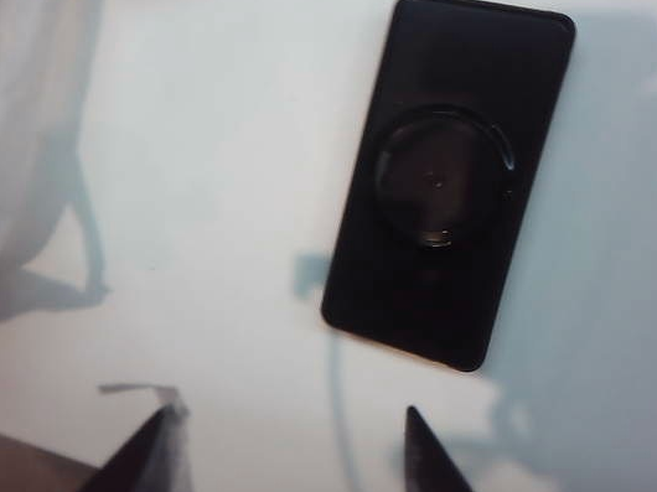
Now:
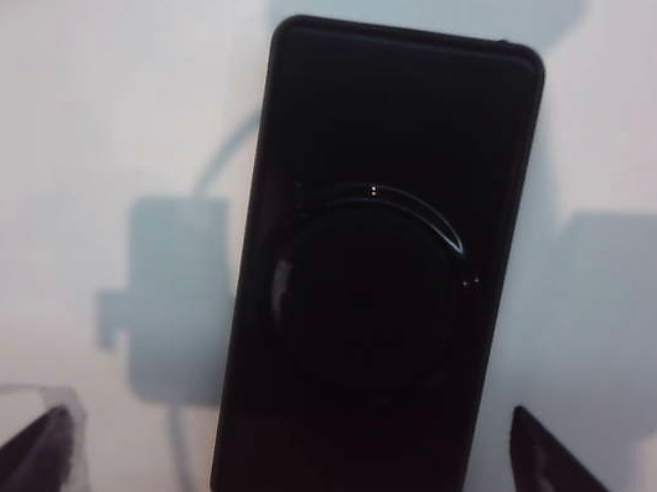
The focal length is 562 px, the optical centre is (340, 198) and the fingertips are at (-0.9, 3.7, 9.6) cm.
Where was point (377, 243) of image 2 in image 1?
[447, 142]
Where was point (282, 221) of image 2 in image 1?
[386, 125]
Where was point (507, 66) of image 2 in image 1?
[548, 26]
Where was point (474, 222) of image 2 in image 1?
[518, 132]
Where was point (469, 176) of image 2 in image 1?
[516, 100]
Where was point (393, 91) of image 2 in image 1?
[468, 41]
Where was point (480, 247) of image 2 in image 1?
[521, 149]
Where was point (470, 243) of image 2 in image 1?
[514, 146]
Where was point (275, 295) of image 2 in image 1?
[378, 175]
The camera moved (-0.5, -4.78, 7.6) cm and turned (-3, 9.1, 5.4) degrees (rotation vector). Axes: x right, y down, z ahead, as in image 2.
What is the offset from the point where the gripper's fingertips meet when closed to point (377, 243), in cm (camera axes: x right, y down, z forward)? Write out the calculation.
In image 1: (447, 142)
Lens distortion: small
With the camera's turn undone = (447, 142) rotated by (3, -9.1, -5.4) degrees = (350, 108)
Disparity in y = 108 - 243 = -135 px
Pixels from centre = 108 - 198 = -90 px
Depth = (focal length × move down - pixels from centre × move ahead) / disparity = (562 × (-4.78) - (-90) × 7.6) / (-135) = (-2686.36 - (-684)) / (-135) = -2002.36 / (-135) = 14.8 cm
Right of the camera = (x - centre x) × depth / focal length = (377 - 340) × 14.8 / 562 = 1.0 cm
Down from the camera = (y - centre y) × depth / focal length = (243 - 198) × 14.8 / 562 = 1.2 cm
From the fingertips = (right, down, depth) - fingertips = (1.0, 1.2, 14.8) - (-0.9, 3.7, 9.6) = (1.9, -2.5, 5.2) cm
Between the fingers? no
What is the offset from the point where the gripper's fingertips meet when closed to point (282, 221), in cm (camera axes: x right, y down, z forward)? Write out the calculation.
In image 1: (386, 125)
Lens distortion: small
With the camera's turn undone = (386, 125) rotated by (3, -9.1, -5.4) degrees = (288, 95)
Disparity in y = 95 - 221 = -126 px
Pixels from centre = 95 - 198 = -103 px
Depth = (focal length × move down - pixels from centre × move ahead) / disparity = (562 × (-4.78) - (-103) × 7.6) / (-126) = (-2686.36 - (-782.8)) / (-126) = -1903.56 / (-126) = 15.1 cm
Right of the camera = (x - centre x) × depth / focal length = (282 - 340) × 15.1 / 562 = -1.6 cm
Down from the camera = (y - centre y) × depth / focal length = (221 - 198) × 15.1 / 562 = 0.6 cm
From the fingertips = (right, down, depth) - fingertips = (-1.6, 0.6, 15.1) - (-0.9, 3.7, 9.6) = (-0.7, -3.1, 5.5) cm
Between the fingers? no
